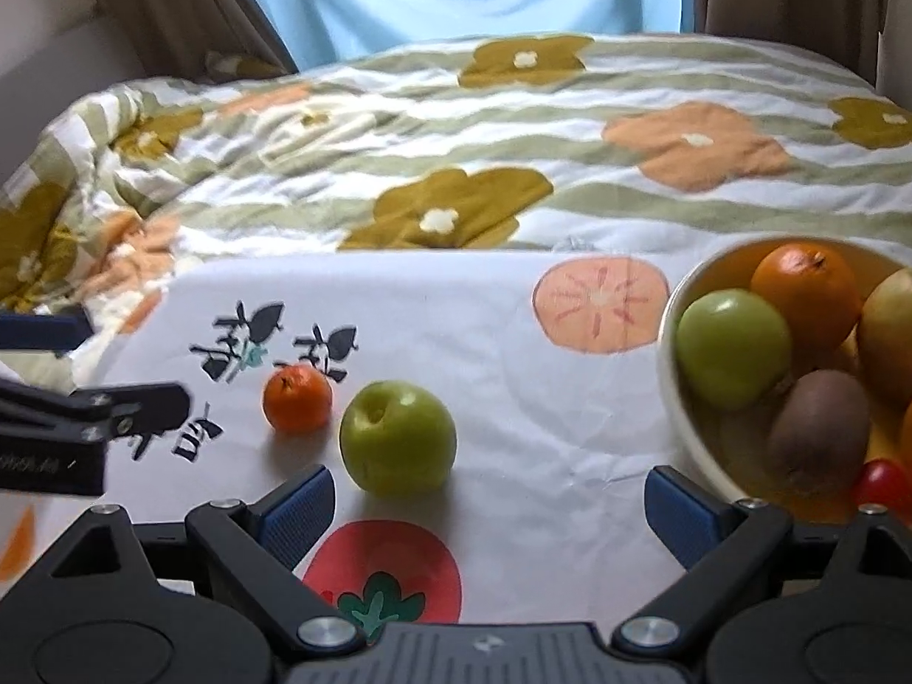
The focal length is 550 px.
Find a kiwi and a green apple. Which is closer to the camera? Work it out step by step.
Kiwi: pixel (817, 446), depth ≈ 18.9 cm
Green apple: pixel (398, 443), depth ≈ 22.5 cm
Compare the depths: 18.9 < 22.5
Closer: kiwi
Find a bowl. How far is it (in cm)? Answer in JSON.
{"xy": [702, 426], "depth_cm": 23.0}
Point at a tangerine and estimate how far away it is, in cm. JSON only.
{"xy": [804, 280], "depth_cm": 23.4}
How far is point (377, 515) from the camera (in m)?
0.246
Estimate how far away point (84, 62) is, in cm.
109.3
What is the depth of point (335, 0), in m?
1.354
